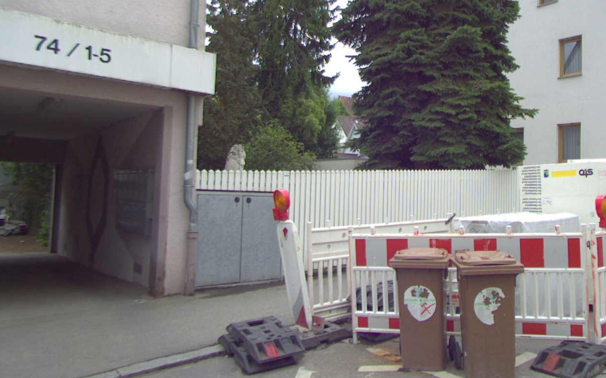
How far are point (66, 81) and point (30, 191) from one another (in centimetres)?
1832

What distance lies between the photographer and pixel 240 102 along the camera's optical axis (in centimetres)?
1939

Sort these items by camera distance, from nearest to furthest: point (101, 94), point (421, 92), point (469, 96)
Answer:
point (101, 94), point (469, 96), point (421, 92)

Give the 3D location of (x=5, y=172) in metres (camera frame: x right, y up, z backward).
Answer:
(-11.52, 0.66, -20.65)

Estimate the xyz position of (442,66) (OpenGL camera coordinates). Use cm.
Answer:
(316, 268, -1060)

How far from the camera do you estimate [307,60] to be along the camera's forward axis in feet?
101

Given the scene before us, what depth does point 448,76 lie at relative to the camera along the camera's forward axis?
10.4 meters

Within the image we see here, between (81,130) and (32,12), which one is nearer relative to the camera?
(32,12)

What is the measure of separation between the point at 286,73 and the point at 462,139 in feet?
72.3

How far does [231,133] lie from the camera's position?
18.9 metres

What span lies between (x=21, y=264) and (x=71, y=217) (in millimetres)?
1700

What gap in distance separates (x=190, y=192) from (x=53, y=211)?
358 inches

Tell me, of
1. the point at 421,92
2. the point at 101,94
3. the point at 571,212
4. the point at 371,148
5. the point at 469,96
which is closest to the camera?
the point at 571,212

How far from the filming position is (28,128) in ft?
37.3

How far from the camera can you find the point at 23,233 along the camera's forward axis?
77.9 ft

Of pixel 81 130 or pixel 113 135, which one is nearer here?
pixel 113 135

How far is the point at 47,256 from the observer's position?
12.9 meters

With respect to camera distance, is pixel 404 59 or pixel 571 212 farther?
pixel 404 59

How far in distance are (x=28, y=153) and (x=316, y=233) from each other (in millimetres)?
9323

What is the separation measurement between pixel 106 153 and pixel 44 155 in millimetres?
4997

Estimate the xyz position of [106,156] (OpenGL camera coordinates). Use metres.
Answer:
(-3.63, 0.60, -9.64)

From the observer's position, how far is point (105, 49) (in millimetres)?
5639

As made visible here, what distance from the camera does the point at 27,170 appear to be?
16.6 metres
